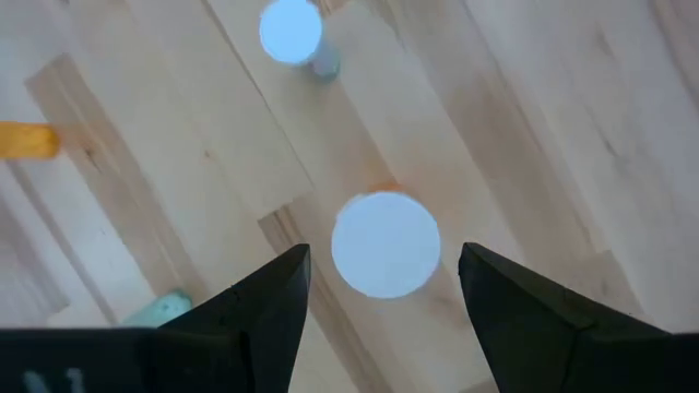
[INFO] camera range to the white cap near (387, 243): 143 mm
